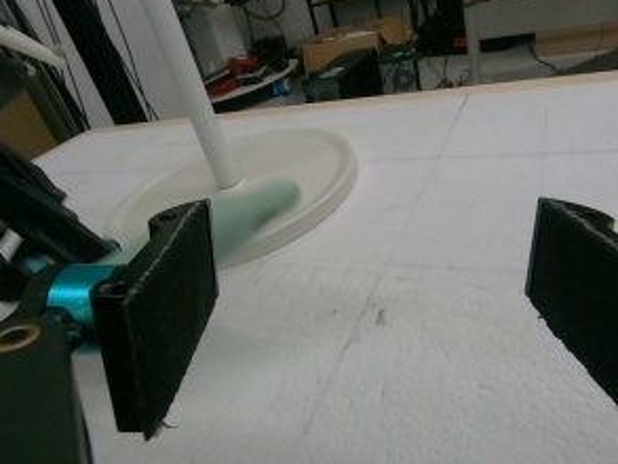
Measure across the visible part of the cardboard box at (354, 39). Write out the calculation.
True size ≈ 57.8 cm
Opposite edges: (305, 56), (402, 23)
Size in the image = √((402 - 305)² + (56 - 23)²) = 102 px
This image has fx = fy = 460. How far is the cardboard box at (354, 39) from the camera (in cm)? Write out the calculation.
Distance from the camera = focal length × true size / size in the image = 460 × 57.8 / 102 = 260.7 cm
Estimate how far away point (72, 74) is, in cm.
139.2
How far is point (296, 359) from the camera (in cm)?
21.2
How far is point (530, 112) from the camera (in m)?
0.370
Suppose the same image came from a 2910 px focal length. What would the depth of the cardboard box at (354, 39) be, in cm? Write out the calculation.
Distance from the camera = focal length × true size / size in the image = 2910 × 57.8 / 102 = 1649.0 cm
